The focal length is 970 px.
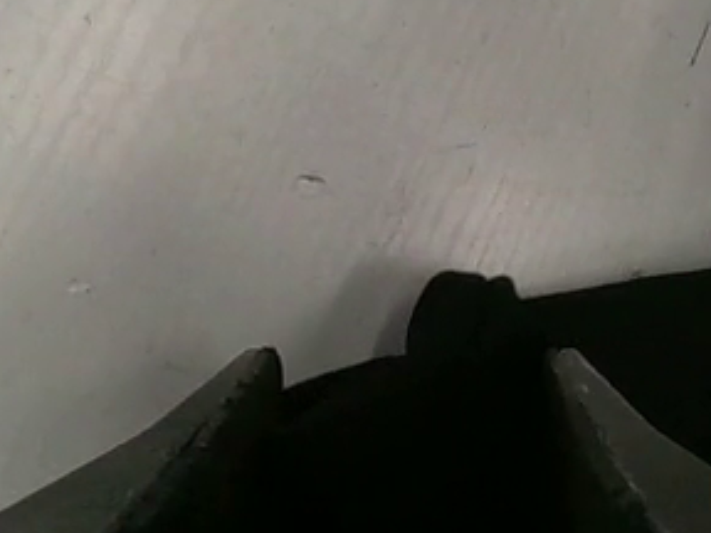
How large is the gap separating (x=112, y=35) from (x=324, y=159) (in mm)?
40

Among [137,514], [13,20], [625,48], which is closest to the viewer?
[137,514]

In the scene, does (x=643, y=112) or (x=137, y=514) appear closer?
(x=137, y=514)

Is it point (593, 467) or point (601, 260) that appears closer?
point (593, 467)

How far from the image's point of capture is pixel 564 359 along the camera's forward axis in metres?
0.143

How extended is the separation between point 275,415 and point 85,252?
41mm

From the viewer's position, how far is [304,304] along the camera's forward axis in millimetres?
169

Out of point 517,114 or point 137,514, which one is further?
point 517,114

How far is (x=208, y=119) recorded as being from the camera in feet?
0.538

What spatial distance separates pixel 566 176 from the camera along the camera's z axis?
17.7 cm

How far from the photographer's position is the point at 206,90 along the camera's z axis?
0.164 metres

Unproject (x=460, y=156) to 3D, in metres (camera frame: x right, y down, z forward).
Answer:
(0.019, -0.020, 0.173)

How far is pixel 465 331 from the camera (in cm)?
17.1

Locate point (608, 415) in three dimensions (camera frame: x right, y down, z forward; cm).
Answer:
(3.0, 1.8, 11.2)

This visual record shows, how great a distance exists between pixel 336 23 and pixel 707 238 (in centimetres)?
8.3

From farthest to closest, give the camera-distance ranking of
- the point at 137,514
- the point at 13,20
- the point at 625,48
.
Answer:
the point at 625,48
the point at 13,20
the point at 137,514

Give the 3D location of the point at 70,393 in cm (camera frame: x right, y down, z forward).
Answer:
(-4.6, 2.0, 16.3)

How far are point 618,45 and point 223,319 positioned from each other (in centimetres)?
8.9

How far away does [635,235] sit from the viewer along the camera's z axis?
180 mm

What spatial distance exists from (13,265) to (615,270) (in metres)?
0.105

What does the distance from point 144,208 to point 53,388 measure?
32 millimetres

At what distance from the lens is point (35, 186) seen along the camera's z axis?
159 millimetres

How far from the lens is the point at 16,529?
0.281 feet
